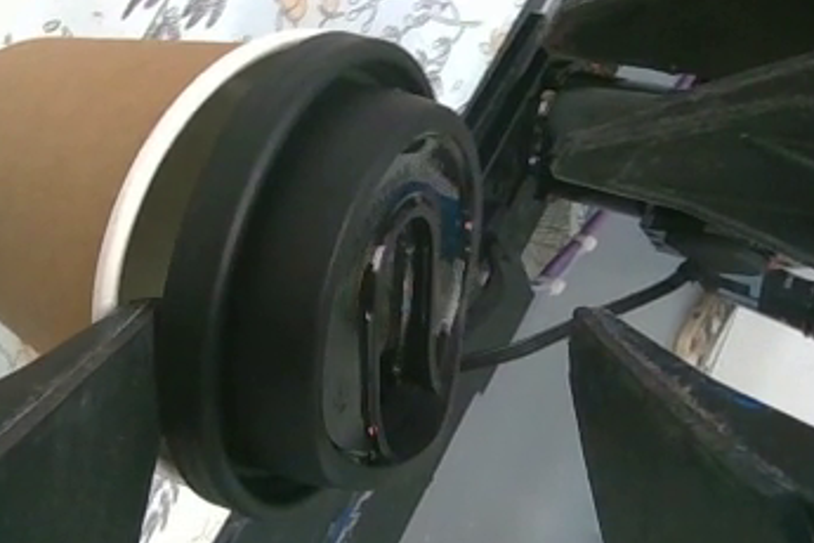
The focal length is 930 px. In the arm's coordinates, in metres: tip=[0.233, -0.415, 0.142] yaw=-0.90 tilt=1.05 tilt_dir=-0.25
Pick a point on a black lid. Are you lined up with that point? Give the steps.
Black lid: at (317, 286)
Where the gripper would land if lowered vertically: (358, 323)
Gap right in the image ≈ -0.011 m
Gap up in the image ≈ 0.010 m
Image right, in the arm's axes = (cos(yaw), sin(yaw)) = (cos(-0.90), sin(-0.90)) = (0.622, -0.783)
Image up, in the arm's axes = (-sin(yaw), cos(yaw)) = (0.783, 0.622)
Move = gap right × image right + gap up × image up = -0.011 × (0.622, -0.783) + 0.010 × (0.783, 0.622) = (0.001, 0.015) m
New position = tip + move = (0.233, -0.415) + (0.001, 0.015) = (0.234, -0.400) m
Length of the move = √(0.001² + 0.015²) = 0.015 m
Lined up (within 0.02 m)? 0.015 < 0.02, so yes
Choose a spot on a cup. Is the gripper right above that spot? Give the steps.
Cup: at (55, 152)
Where the gripper would land if lowered vertically: (358, 323)
Gap right in the image ≈ -0.013 m
Gap up in the image ≈ 0.022 m
Image right, in the arm's axes = (cos(yaw), sin(yaw)) = (cos(-0.90), sin(-0.90)) = (0.622, -0.783)
Image up, in the arm's axes = (-sin(yaw), cos(yaw)) = (0.783, 0.622)
Move = gap right × image right + gap up × image up = -0.013 × (0.622, -0.783) + 0.022 × (0.783, 0.622) = (0.009, 0.024) m
New position = tip + move = (0.233, -0.415) + (0.009, 0.024) = (0.242, -0.391) m
Length of the move = √(0.009² + 0.024²) = 0.026 m
Lined up (within 0.02 m)? 0.026 ≥ 0.02, so no
